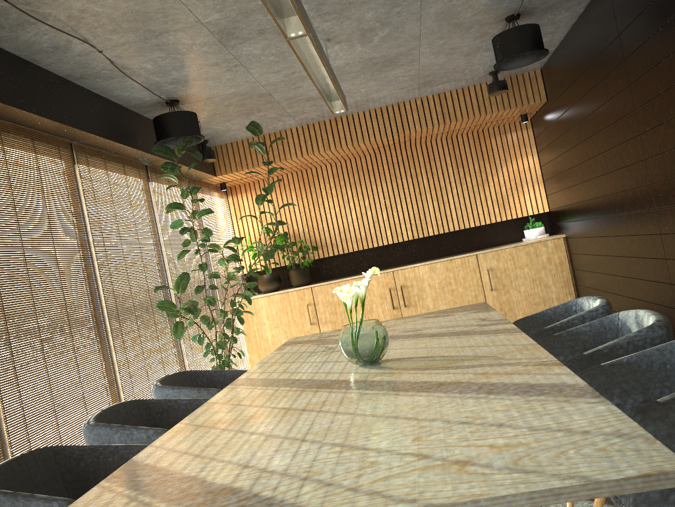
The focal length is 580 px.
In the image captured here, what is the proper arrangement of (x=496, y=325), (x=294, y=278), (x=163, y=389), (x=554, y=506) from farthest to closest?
1. (x=294, y=278)
2. (x=163, y=389)
3. (x=496, y=325)
4. (x=554, y=506)

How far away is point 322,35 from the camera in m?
5.10

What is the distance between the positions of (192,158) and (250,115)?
1.00 meters

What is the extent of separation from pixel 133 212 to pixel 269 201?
4.98 feet

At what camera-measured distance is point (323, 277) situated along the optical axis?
31.2ft

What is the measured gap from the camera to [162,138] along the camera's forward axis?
5843 millimetres

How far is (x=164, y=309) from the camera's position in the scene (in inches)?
241

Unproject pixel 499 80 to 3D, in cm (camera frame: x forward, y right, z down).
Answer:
(728, 202, -215)

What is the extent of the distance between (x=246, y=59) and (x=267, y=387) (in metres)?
3.21

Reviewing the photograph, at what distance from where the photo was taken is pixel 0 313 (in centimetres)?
393

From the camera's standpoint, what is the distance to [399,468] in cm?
169

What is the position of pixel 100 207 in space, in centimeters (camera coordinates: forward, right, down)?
(550, -223, -43)

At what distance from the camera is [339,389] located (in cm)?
288

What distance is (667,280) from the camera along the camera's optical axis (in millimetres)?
5116

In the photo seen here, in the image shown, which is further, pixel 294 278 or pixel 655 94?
pixel 294 278

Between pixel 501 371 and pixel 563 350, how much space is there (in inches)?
45.0

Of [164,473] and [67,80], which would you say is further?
[67,80]

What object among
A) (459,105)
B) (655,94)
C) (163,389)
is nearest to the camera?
(163,389)

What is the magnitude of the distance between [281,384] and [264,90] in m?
3.90

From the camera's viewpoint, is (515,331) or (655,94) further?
(655,94)

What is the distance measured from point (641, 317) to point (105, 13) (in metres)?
3.86

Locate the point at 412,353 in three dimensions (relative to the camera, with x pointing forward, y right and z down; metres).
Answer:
(3.44, 0.44, 0.59)

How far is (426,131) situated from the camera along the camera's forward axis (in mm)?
8379
